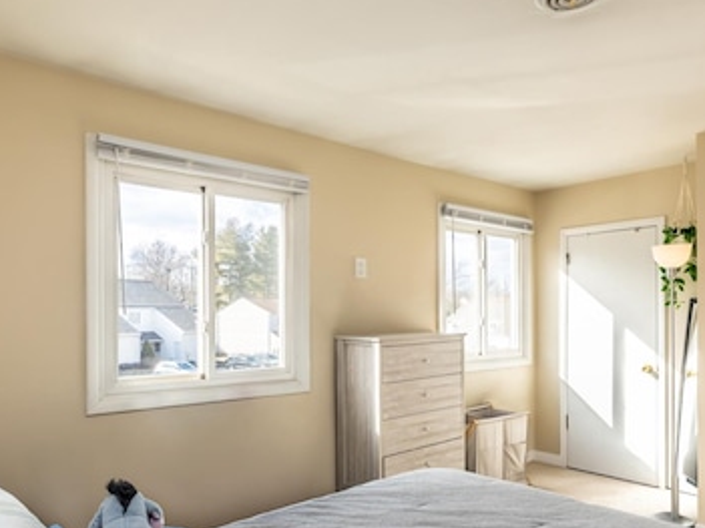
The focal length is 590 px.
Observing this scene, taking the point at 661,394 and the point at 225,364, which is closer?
the point at 225,364

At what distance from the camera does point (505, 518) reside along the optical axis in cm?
197

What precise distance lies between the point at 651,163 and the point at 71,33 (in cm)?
384

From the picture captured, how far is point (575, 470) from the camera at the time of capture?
490cm

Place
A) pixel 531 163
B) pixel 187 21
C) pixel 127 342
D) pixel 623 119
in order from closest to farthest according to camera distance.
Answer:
pixel 187 21, pixel 127 342, pixel 623 119, pixel 531 163

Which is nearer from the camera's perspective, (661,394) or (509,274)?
(661,394)

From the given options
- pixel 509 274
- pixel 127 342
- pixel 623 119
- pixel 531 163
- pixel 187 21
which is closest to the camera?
pixel 187 21

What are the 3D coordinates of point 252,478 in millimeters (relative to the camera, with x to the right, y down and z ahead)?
(-555, 1192, 3183)

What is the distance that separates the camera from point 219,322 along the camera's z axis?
326 centimetres

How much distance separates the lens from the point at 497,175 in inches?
189

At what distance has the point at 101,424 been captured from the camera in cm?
269

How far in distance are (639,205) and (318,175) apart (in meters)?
2.58

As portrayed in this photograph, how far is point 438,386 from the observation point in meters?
3.75

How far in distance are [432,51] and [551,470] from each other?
3.80 m

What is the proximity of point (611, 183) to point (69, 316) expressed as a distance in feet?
13.4

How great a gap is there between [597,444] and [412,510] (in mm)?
3316

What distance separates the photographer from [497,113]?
3307 millimetres

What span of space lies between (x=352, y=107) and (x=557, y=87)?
1021mm

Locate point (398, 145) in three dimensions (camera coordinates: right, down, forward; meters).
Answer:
(0.30, -0.75, 3.95)

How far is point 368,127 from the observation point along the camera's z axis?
3564 millimetres

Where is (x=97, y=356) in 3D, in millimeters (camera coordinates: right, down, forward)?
(-1177, 432, 2708)

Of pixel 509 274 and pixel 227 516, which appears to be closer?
pixel 227 516

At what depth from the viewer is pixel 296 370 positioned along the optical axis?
3.51 meters
